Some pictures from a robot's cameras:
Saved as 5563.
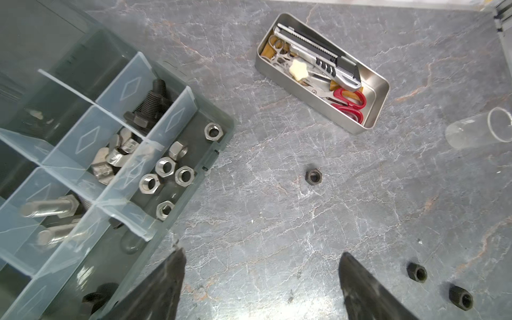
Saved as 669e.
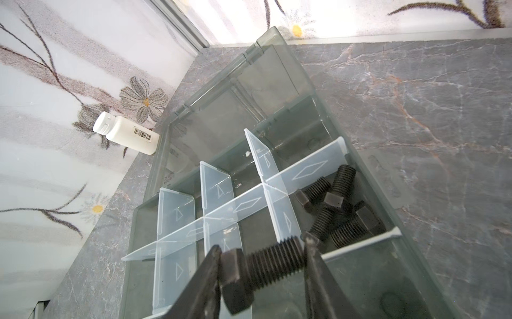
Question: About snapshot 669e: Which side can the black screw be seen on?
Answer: Right

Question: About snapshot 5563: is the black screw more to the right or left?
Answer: Left

